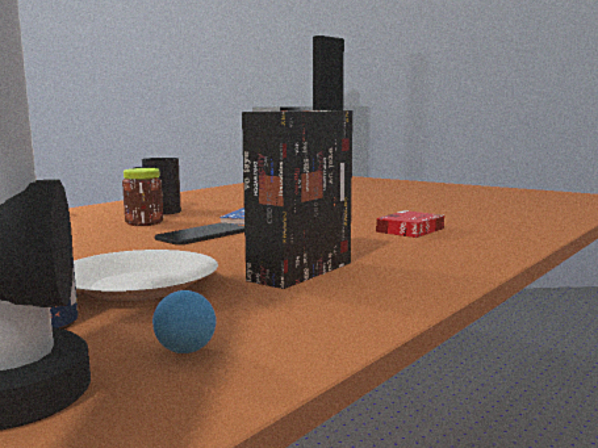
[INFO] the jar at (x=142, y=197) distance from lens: 114.7cm
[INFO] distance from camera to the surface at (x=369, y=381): 53.9cm
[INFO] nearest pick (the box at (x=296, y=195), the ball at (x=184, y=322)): The ball
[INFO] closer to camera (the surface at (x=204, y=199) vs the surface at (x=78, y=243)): The surface at (x=78, y=243)
